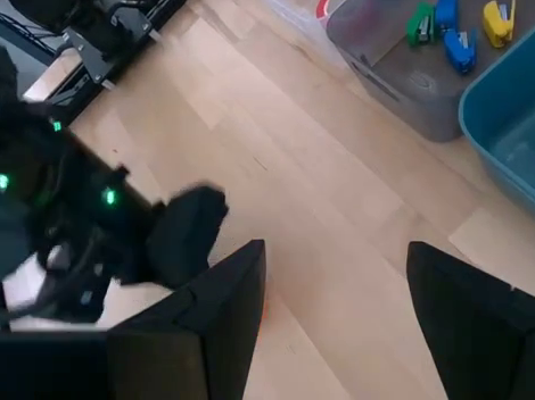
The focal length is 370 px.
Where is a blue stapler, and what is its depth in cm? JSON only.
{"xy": [460, 43], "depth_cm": 32.7}
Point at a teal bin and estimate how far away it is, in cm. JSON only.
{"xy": [513, 111], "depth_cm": 28.8}
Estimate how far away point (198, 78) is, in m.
0.497
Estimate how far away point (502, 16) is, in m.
0.320
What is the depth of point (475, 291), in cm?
7.4
